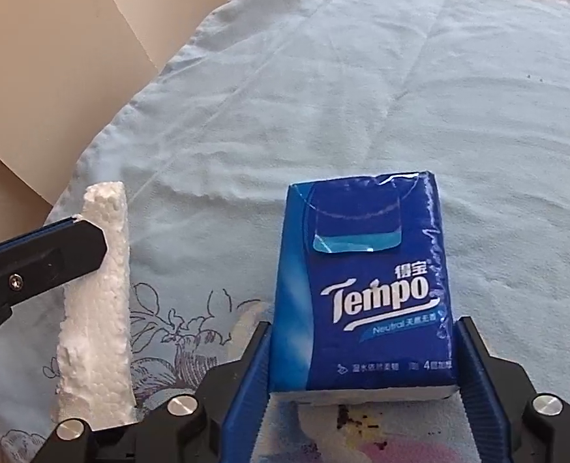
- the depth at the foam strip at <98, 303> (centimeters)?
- Approx. 13.7 centimeters.
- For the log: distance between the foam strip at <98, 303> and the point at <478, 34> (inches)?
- Approx. 9.2 inches.
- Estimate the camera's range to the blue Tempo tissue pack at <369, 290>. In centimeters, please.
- Approx. 11.2 centimeters.
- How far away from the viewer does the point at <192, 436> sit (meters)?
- Approx. 0.076 meters.
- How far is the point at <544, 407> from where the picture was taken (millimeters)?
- Approx. 64 millimeters.
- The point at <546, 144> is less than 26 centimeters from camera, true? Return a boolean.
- True
